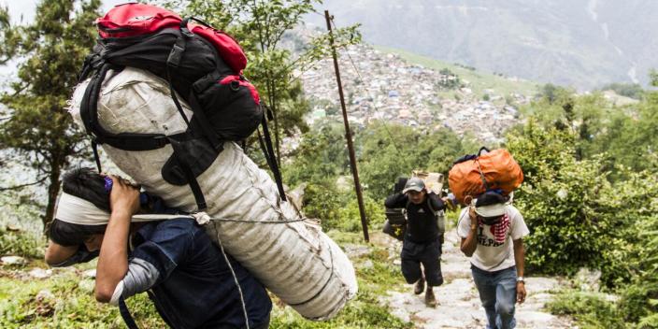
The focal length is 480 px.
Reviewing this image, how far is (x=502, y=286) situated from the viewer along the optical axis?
14.9 ft

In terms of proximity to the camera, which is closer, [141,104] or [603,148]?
[141,104]

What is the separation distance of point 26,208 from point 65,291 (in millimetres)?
9881

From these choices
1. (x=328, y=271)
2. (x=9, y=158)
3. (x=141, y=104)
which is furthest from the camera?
(x=9, y=158)

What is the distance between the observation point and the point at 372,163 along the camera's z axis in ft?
147

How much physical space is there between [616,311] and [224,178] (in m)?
6.23

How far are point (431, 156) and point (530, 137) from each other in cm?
3792

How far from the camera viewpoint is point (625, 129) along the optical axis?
42.1 m

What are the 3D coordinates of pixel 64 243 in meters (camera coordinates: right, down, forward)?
(-1.15, 0.34, 2.07)

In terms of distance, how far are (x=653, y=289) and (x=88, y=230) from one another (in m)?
6.74

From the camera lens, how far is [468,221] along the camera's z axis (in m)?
4.55

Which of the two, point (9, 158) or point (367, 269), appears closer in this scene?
point (367, 269)

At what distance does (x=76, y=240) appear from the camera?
2.06 m

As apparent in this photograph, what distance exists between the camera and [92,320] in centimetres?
438

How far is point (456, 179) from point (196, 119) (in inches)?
113

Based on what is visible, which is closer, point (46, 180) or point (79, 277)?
point (79, 277)

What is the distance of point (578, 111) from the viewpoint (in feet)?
154

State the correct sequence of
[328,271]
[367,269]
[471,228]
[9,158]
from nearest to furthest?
[328,271] → [471,228] → [367,269] → [9,158]

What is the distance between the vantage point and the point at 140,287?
1.91m

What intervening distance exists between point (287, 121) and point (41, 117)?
8234 millimetres

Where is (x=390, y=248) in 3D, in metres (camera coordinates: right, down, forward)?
(1.88, 2.57, 14.69)

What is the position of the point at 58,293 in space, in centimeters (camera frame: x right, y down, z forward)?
(-275, 131, 488)

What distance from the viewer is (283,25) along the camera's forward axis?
27.2ft
